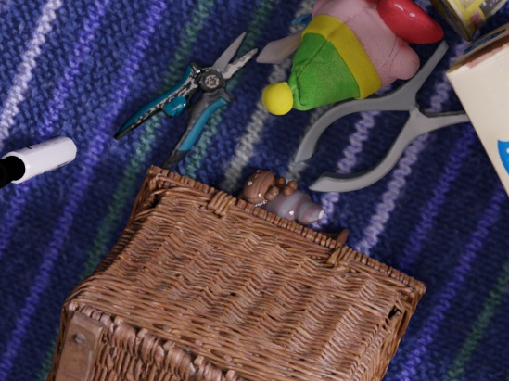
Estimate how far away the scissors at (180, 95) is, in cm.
72.6
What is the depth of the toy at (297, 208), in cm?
72.1
